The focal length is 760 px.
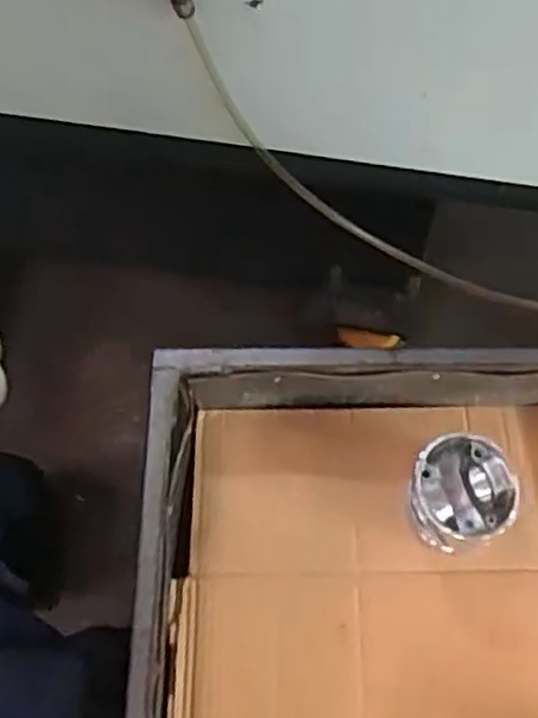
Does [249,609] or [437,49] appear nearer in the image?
[437,49]

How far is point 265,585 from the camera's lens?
0.740 m

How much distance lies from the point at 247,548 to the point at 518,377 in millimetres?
303

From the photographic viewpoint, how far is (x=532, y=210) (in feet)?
2.820

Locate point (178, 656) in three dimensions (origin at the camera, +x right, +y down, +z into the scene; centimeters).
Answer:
(-8.0, 26.6, 73.1)

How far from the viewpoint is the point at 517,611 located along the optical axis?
70.0 centimetres

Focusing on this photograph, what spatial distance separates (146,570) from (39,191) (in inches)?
38.27

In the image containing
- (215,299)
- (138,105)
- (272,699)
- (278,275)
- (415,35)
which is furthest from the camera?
(215,299)

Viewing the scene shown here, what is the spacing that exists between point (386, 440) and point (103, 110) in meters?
0.468

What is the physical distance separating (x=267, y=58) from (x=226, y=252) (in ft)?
2.332

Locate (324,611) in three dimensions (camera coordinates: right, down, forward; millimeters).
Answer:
(53, 231, 734)

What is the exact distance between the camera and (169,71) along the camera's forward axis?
0.741 meters

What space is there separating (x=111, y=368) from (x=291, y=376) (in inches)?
32.99

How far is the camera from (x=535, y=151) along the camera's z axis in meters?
0.736

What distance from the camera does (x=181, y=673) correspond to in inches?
28.62

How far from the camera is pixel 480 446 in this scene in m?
0.697

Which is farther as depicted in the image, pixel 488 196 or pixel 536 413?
pixel 488 196

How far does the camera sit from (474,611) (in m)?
0.707

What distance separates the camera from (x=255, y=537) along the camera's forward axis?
75.3 centimetres

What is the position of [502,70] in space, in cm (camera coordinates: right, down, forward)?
(20.9, -25.7, 64.5)

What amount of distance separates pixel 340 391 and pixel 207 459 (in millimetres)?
151

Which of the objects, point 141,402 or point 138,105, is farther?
point 141,402

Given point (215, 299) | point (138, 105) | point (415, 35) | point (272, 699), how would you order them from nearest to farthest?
1. point (415, 35)
2. point (272, 699)
3. point (138, 105)
4. point (215, 299)
